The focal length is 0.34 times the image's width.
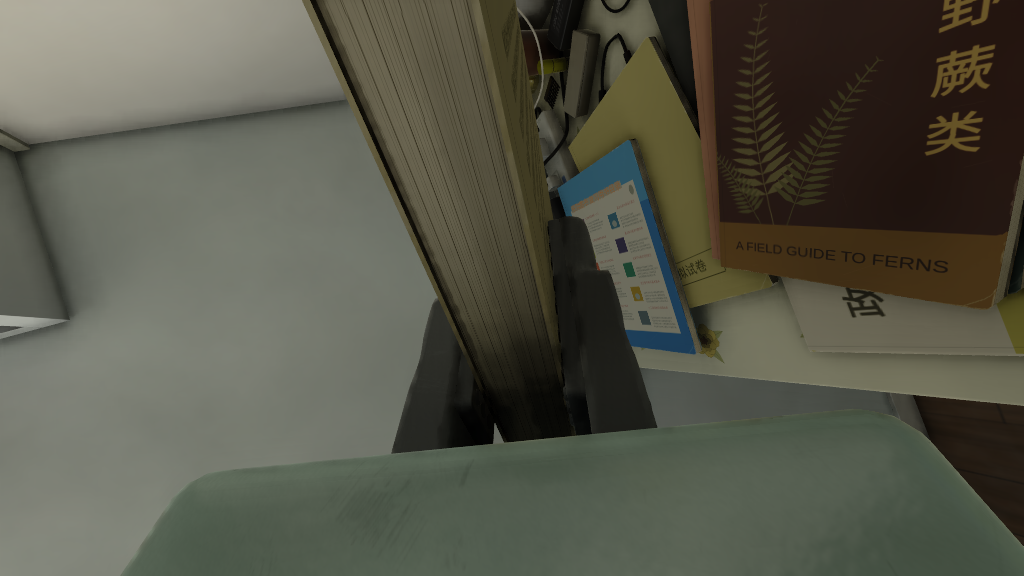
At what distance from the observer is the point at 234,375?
521 millimetres

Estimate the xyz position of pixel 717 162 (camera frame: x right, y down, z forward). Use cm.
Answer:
(19.4, -11.8, 35.4)

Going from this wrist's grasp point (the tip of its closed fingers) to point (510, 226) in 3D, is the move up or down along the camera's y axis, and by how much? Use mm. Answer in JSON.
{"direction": "down", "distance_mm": 17}

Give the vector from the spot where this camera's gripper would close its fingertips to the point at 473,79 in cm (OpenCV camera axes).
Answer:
(-0.8, 0.4, -9.3)

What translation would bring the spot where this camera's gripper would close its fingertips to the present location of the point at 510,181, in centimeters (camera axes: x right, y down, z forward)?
(-0.5, 1.2, -8.6)

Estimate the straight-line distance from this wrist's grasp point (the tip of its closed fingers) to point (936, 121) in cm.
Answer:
27.3

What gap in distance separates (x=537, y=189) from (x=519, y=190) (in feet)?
0.142

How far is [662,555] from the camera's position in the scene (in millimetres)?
32

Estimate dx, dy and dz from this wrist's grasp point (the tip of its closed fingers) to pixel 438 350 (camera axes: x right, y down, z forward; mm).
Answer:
(-20, 39, -54)

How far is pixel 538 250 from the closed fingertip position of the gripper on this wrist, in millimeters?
75

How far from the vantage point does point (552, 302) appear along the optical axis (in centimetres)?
7.5

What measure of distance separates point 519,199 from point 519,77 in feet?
0.180

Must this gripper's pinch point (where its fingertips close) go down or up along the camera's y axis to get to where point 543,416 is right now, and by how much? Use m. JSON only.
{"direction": "down", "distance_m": 0.052}

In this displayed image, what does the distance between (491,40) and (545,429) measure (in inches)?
2.81

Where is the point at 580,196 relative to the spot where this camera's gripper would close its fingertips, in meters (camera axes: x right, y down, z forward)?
(0.104, -0.120, 0.463)

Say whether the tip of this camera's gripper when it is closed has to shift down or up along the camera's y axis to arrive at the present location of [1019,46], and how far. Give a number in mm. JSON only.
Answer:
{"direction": "up", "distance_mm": 96}

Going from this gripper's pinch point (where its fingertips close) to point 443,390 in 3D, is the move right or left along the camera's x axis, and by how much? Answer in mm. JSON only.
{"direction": "left", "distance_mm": 17}

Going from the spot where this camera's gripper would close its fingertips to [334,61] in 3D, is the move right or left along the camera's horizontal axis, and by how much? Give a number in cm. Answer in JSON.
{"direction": "left", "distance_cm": 2.2}

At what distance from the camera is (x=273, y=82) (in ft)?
1.742

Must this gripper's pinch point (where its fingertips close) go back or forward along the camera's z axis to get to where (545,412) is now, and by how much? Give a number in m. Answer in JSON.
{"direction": "back", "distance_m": 0.055}
